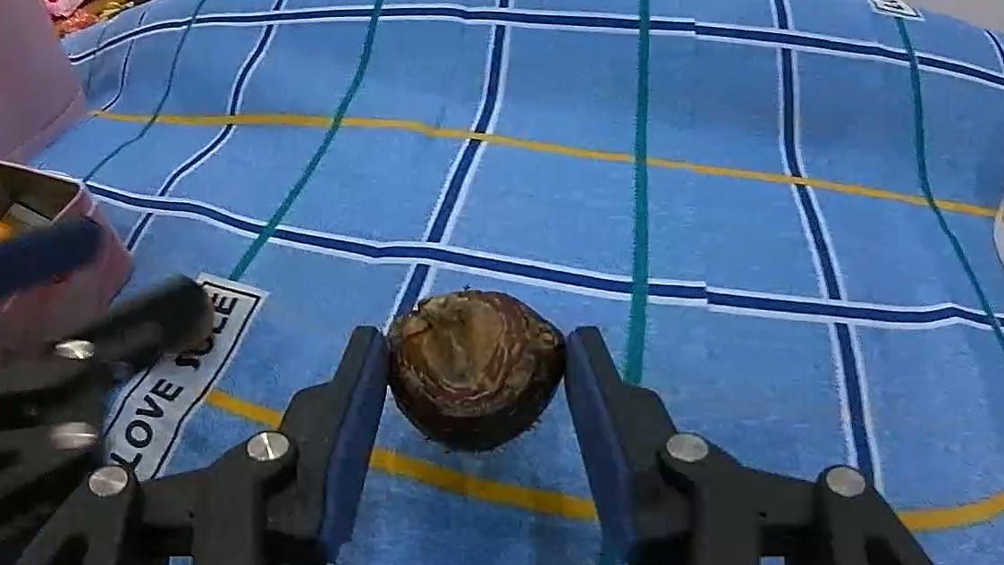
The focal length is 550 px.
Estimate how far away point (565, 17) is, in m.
0.279
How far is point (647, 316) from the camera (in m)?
0.174
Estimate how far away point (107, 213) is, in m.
0.253
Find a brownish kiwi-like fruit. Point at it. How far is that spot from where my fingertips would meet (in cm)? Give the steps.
Where the fingertips would meet: pixel (476, 352), depth ~ 12.9 cm
Brownish kiwi-like fruit: pixel (477, 366), depth ~ 11.3 cm
Forward = object depth - fingertip depth = 11.3 - 12.9 = -1.6 cm
Right of the fingertips ~ 0.0 cm
Down from the fingertips ~ -0.1 cm
Total distance = sqrt(forward**2 + right**2 + down**2) = sqrt((-1.6)**2 + 0.0**2 + (-0.1)**2) = 1.6 cm
